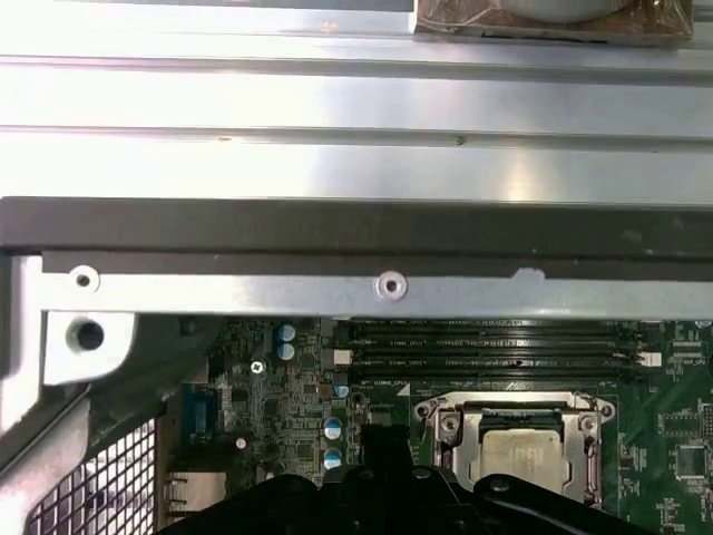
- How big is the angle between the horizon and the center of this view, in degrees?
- approximately 86°
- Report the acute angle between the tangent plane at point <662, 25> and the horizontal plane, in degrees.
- approximately 2°
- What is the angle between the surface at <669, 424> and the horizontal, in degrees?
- approximately 1°
